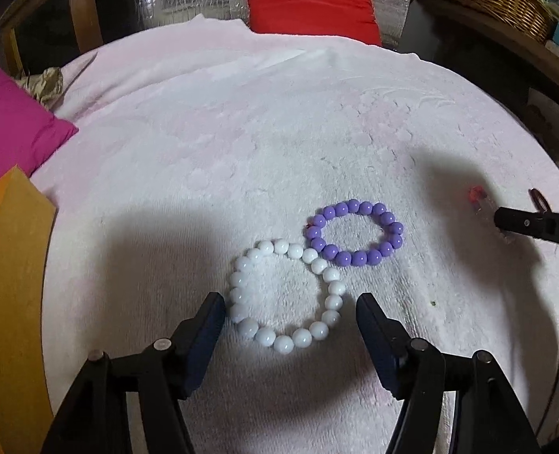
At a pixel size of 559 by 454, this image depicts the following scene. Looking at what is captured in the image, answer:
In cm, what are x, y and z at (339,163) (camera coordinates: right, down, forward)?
(4.6, -4.9, 17.9)

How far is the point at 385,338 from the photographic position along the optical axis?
0.249ft

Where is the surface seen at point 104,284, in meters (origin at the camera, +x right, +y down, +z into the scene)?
(-0.112, 0.035, 0.122)

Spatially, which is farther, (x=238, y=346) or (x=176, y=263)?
(x=176, y=263)

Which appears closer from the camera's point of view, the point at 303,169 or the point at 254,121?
the point at 303,169

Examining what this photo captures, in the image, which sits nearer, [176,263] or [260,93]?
[176,263]

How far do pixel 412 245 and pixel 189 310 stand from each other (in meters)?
0.139

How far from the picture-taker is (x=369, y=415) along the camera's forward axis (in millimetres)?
86

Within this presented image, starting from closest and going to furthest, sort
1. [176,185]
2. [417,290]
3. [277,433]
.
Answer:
[277,433]
[417,290]
[176,185]

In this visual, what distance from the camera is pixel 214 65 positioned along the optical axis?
32.7 cm

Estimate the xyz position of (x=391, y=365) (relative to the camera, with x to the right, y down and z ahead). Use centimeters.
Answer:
(3.8, 4.7, 6.6)

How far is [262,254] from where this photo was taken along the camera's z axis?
13.6 centimetres

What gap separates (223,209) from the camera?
15.4 cm

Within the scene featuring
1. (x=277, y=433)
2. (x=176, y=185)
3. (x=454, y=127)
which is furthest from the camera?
(x=454, y=127)

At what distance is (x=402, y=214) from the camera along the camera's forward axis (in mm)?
152

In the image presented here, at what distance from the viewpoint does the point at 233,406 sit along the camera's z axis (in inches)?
3.58

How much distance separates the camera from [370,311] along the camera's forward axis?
0.094 m

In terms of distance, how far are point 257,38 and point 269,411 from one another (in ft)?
1.785

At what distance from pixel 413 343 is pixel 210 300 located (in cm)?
8.8

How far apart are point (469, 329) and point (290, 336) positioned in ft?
0.368

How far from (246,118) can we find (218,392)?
0.718ft

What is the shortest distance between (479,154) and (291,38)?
42.4 cm

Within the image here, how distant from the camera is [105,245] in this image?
0.452 feet
